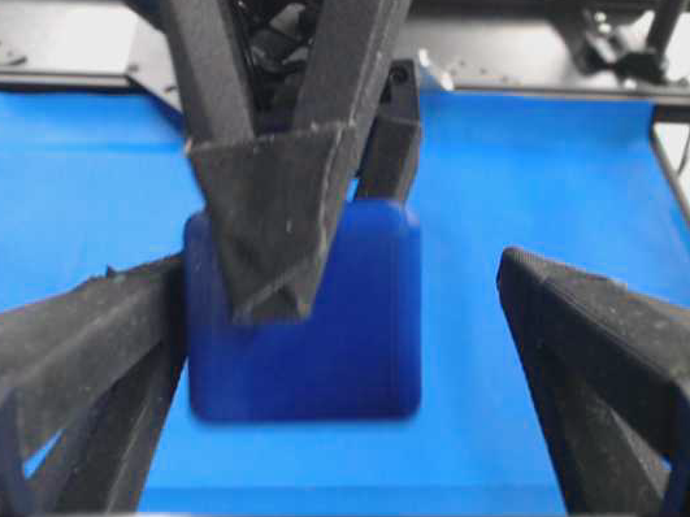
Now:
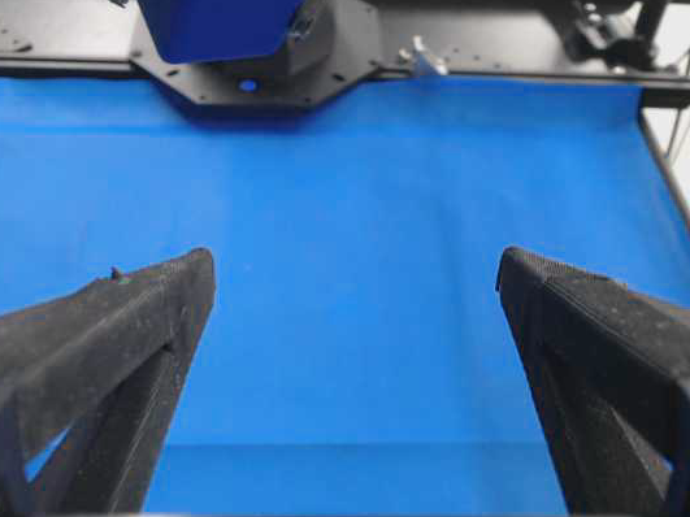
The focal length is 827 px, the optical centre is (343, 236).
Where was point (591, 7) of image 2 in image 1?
[601, 17]
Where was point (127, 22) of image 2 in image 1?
[126, 34]
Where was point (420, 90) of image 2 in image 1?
[425, 105]
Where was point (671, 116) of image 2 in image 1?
[682, 132]
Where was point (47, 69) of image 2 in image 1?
[42, 84]
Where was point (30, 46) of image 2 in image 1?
[24, 59]
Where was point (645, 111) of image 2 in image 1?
[656, 126]
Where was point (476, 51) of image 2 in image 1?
[483, 64]
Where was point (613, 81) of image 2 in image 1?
[624, 96]
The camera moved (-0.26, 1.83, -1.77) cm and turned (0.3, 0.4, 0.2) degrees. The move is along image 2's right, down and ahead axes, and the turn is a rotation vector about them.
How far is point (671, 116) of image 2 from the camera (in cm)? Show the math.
In image 1: (682, 132)
Lens distortion: small
Without the rotation = (682, 132) rotated by (-0.3, -0.4, -0.2) degrees = (675, 136)
Parallax in y = 136 - 116 = 20 px
Pixels from centre = 136 - 236 = -100 px
Depth = (focal length × move down - pixels from centre × move ahead) / parallax = (827 × 1.83 - (-100) × (-1.77)) / 20 = (1513.41 - 177) / 20 = 1336.41 / 20 = 66.8 cm
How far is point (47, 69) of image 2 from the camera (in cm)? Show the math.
In image 1: (42, 84)
Lens distortion: small
Without the rotation = (42, 84) rotated by (-0.3, -0.4, -0.2) degrees = (35, 89)
Parallax in y = 89 - 69 = 20 px
Pixels from centre = 89 - 236 = -147 px
Depth = (focal length × move down - pixels from centre × move ahead) / parallax = (827 × 1.83 - (-147) × (-1.77)) / 20 = (1513.41 - 260.19) / 20 = 1253.22 / 20 = 62.7 cm
